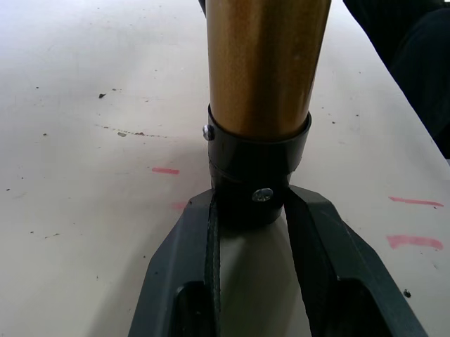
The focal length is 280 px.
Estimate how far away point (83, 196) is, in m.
0.106
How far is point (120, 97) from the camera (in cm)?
15.2
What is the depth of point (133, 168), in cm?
11.7
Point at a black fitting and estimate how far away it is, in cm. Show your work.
Position in the image: (250, 171)
Opposite edges: (209, 166), (291, 172)
Span in the image = √((291 - 209)² + (172 - 166)²) = 82 px
Actual span ≈ 2.4 cm
Distance = focal length × actual span / span in the image = 280 × 2.4 / 82 = 8.2 cm
